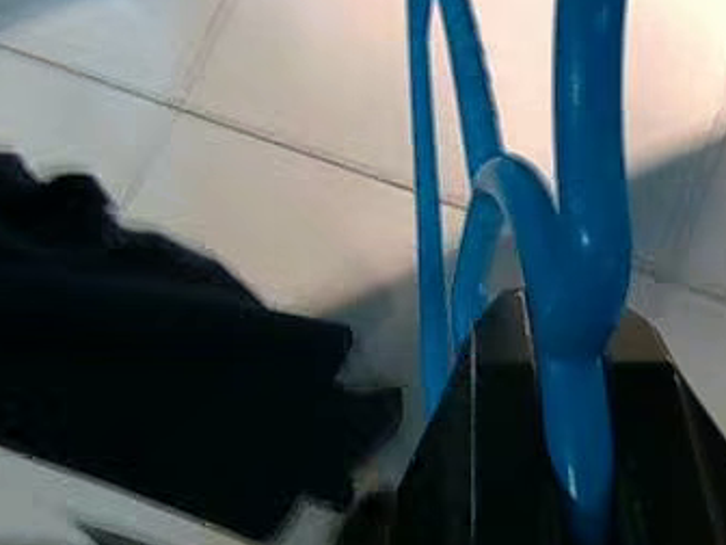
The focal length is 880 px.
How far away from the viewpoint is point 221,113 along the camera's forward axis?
0.95 m

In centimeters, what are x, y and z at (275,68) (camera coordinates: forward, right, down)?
(93.3, -9.2, -21.6)

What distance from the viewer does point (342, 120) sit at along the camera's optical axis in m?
0.88

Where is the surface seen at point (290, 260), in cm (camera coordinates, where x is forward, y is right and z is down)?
(86.3, -6.8, -1.2)

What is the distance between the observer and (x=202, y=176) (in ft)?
3.09

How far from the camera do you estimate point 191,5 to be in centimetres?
101.8

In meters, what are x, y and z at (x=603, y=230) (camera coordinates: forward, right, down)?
(0.068, 0.019, -0.003)

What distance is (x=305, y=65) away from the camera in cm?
91.5

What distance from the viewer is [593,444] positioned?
0.07 m

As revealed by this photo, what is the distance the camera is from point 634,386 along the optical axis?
2.95 inches

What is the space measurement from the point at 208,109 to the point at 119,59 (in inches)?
6.64

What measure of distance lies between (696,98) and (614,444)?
29.95 inches

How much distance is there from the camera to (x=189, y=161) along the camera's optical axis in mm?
955

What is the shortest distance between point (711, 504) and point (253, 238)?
83.6 centimetres

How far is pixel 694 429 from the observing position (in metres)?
0.07
